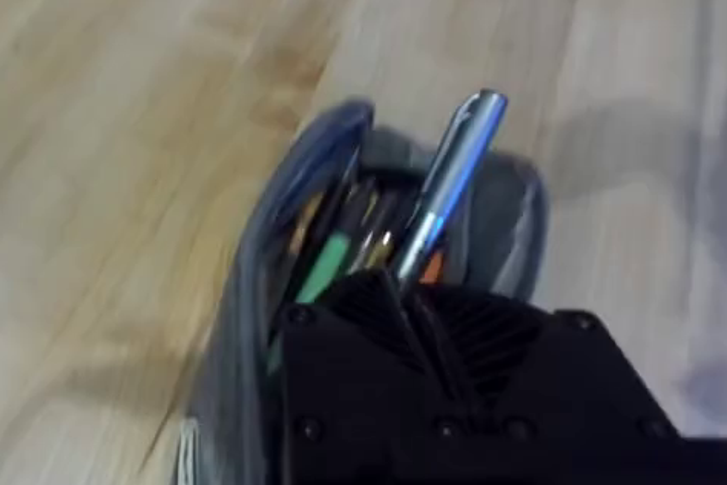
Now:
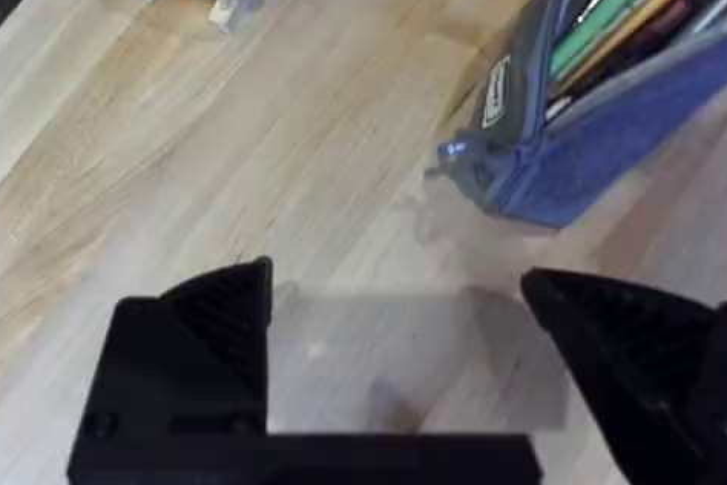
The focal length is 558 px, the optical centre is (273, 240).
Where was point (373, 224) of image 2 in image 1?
out of view
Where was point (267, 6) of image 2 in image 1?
out of view
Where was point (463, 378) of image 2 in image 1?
out of view
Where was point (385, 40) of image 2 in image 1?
[40, 366]
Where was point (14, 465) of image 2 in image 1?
out of view
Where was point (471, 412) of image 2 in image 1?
out of view
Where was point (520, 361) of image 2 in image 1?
out of view
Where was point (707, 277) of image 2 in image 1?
out of view
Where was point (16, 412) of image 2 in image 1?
out of view
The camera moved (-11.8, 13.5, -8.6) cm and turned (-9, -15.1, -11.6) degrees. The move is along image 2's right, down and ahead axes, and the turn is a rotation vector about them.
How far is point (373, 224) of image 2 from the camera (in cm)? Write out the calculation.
Same point in image 1: out of view, so can't triangulate
Estimated depth ~ 34.8 cm
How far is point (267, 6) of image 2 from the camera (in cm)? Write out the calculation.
Same point in image 1: out of view, so can't triangulate
Estimated depth ~ 39.7 cm
